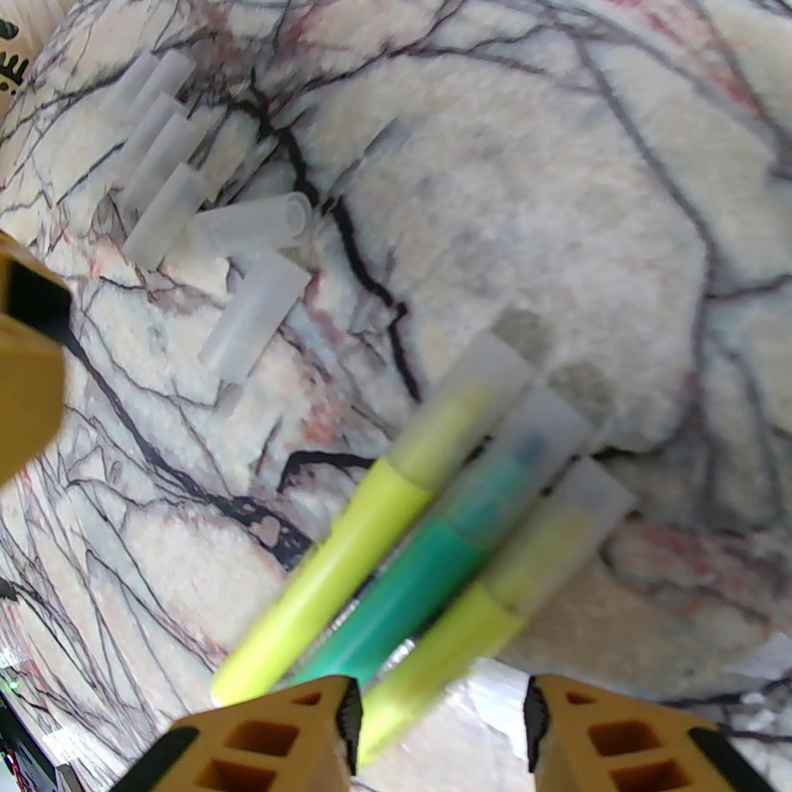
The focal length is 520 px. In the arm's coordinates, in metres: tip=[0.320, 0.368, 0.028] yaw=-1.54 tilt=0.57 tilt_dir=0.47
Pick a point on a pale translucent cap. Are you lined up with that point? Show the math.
Pale translucent cap: at (565, 529)
Going straight down, the gripper lands at: (473, 633)
Gap right in the image ≈ 0.019 m
Gap up in the image ≈ 0.022 m
Image right, in the arm's axes = (cos(yaw), sin(yaw)) = (cos(-1.54), sin(-1.54)) = (0.031, -1.000)
Image up, in the arm's axes = (-sin(yaw), cos(yaw)) = (1.000, 0.031)
Move = gap right × image right + gap up × image up = 0.019 × (0.031, -1.000) + 0.022 × (1.000, 0.031) = (0.023, -0.018) m
New position = tip + move = (0.320, 0.368) + (0.023, -0.018) = (0.343, 0.350) m
Distance to move = √(0.023² + (-0.018)²) = 0.029 m
Lined up (within 0.02 m)? 0.029 ≥ 0.02, so no
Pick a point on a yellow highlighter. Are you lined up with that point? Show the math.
Yellow highlighter: at (489, 375)
Going straight down, the gripper lands at: (473, 633)
Gap right in the image ≈ 0.003 m
Gap up in the image ≈ 0.055 m
Image right, in the arm's axes = (cos(yaw), sin(yaw)) = (cos(-1.54), sin(-1.54)) = (0.031, -1.000)
Image up, in the arm's axes = (-sin(yaw), cos(yaw)) = (1.000, 0.031)
Move = gap right × image right + gap up × image up = 0.003 × (0.031, -1.000) + 0.055 × (1.000, 0.031) = (0.055, -0.001) m
New position = tip + move = (0.320, 0.368) + (0.055, -0.001) = (0.375, 0.367) m
Distance to move = √(0.055² + (-0.001)²) = 0.055 m
Lined up (within 0.02 m)? 0.055 ≥ 0.02, so no
